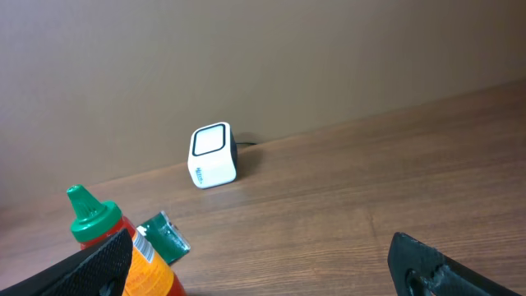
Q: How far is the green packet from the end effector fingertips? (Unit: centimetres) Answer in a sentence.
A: Right now, the green packet is 39.7 cm from the gripper tips.
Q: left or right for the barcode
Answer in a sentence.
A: Relative to the gripper, the barcode is on the left.
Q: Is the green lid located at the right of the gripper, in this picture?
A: No
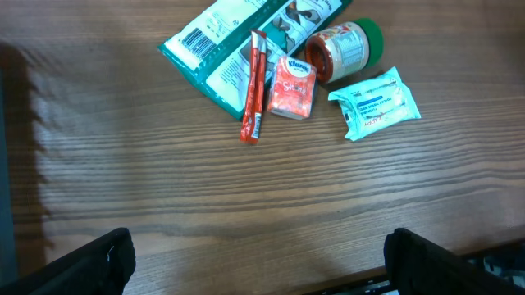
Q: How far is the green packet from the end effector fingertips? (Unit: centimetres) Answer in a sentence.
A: Right now, the green packet is 30.6 cm from the gripper tips.
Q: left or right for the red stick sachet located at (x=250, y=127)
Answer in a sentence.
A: Relative to the gripper, the red stick sachet is on the left.
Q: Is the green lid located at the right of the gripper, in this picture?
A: Yes
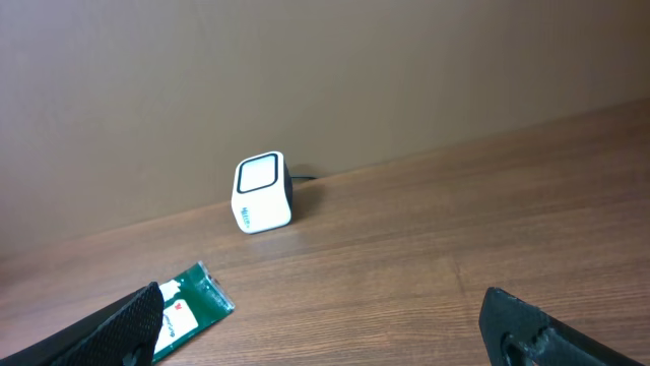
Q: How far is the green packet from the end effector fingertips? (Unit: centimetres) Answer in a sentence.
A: Right now, the green packet is 35.7 cm from the gripper tips.
